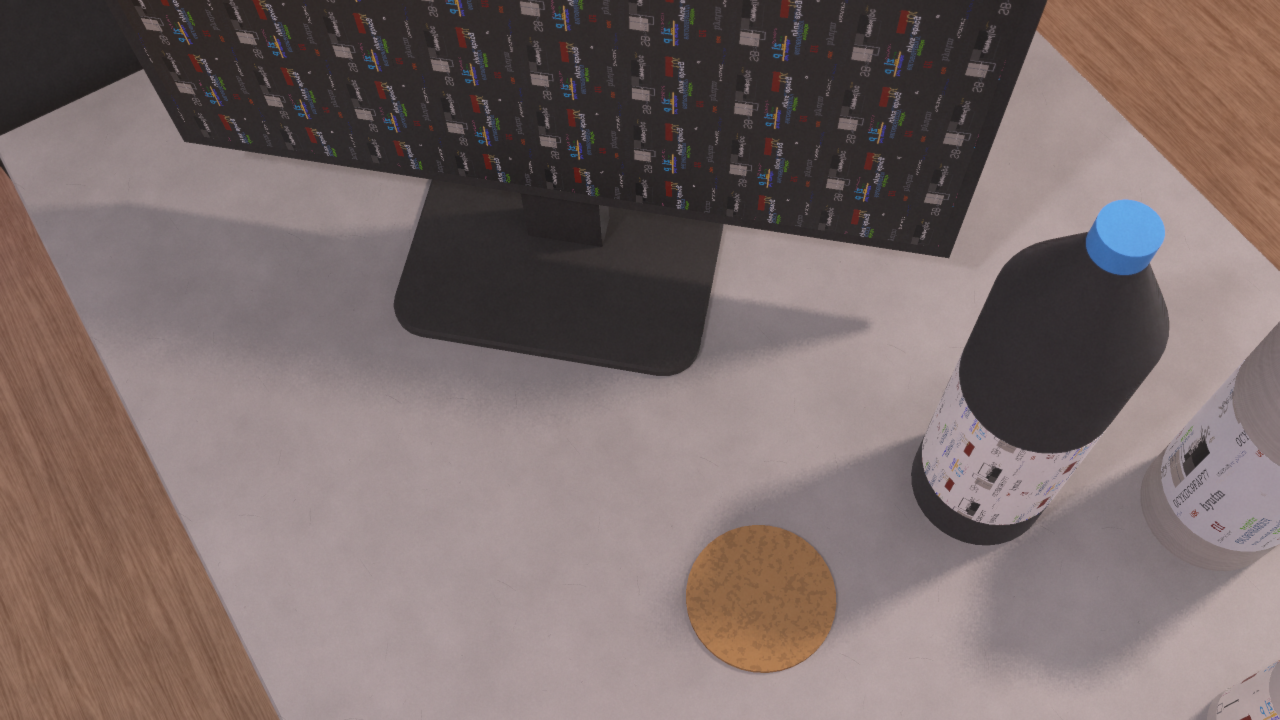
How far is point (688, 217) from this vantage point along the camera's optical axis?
0.85 meters

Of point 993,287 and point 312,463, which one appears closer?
point 993,287

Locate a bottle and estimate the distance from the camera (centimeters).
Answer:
(1043, 375), 62.1 centimeters

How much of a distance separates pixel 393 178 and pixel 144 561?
42.32 inches

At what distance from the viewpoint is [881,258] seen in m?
0.93

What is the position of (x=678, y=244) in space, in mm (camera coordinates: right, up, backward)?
(28, 83, -922)

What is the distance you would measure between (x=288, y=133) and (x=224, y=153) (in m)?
0.15

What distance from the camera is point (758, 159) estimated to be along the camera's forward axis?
0.78 m

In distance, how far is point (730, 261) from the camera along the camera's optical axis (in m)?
0.93

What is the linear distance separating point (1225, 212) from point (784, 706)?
1575mm

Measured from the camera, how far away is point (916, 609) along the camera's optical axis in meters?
0.81

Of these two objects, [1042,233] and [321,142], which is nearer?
[321,142]

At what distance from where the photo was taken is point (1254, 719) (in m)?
0.71

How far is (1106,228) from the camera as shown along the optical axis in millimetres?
569

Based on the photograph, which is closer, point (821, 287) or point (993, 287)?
point (993, 287)

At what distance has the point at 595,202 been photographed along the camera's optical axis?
853mm

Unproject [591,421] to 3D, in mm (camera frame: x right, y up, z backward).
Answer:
(-33, -42, -871)

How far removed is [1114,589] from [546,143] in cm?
45.7
